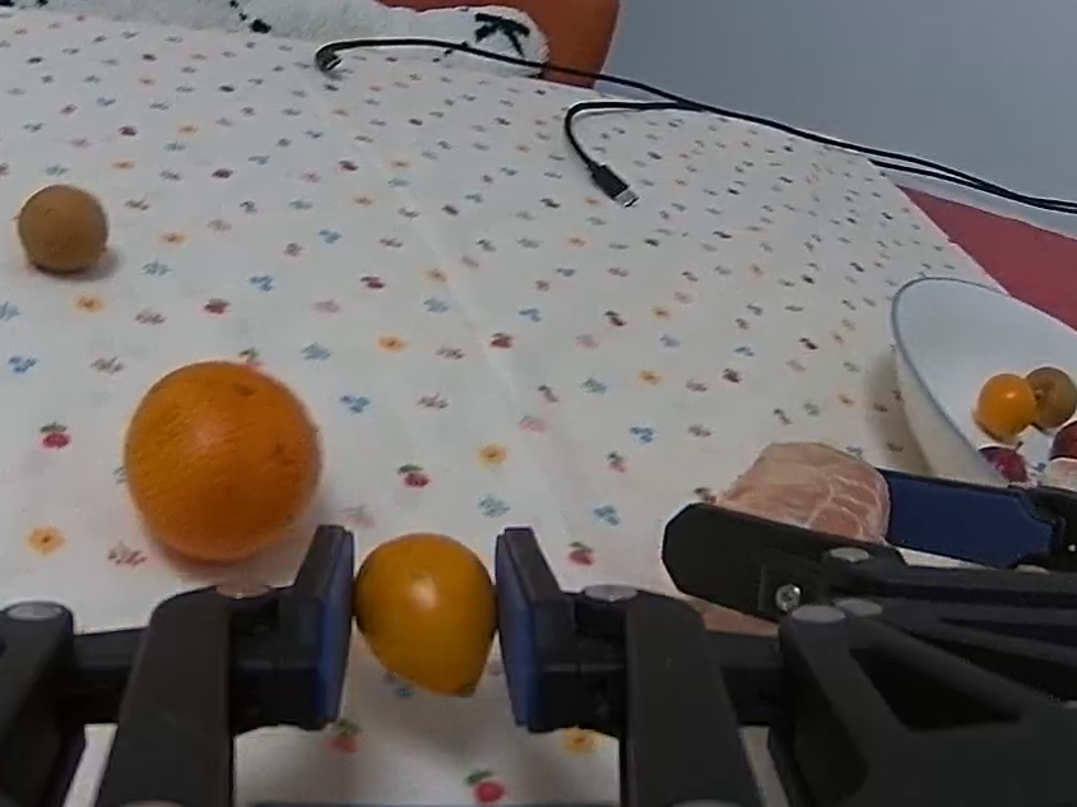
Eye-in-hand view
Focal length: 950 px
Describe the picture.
Robot grippers work over a patterned white tablecloth with various fruits, a white bowl and black cables on it.
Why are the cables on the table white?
They aren't white; the cables are black.
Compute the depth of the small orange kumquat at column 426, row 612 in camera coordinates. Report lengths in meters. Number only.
0.131
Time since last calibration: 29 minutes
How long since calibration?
29 minutes
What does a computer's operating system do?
It manages the hardware and lets programs run.
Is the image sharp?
Not very; it looks somewhat soft and grainy.
